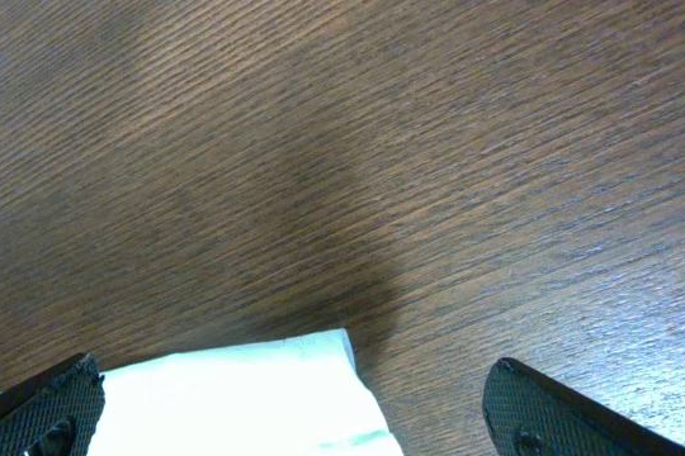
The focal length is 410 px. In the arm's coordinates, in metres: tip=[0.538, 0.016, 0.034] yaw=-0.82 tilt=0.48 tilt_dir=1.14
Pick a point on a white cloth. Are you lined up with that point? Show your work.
White cloth: pixel (269, 398)
Where the gripper would land: (317, 334)
Offset right in the picture ≈ -0.017 m
Offset up in the picture ≈ -0.023 m
Picture right, in the arm's axes = (cos(yaw), sin(yaw)) = (cos(-0.82), sin(-0.82)) = (0.682, -0.731)
Picture up, in the arm's axes = (-sin(yaw), cos(yaw)) = (0.731, 0.682)
Move = offset right × picture right + offset up × picture up = -0.017 × (0.682, -0.731) + (-0.023) × (0.731, 0.682) = (-0.028, -0.003) m
New position = tip + move = (0.538, 0.016) + (-0.028, -0.003) = (0.510, 0.013) m
Length of the move = √((-0.028)² + (-0.003)²) = 0.028 m
Lined up (within 0.02 m)? 0.028 ≥ 0.02, so no
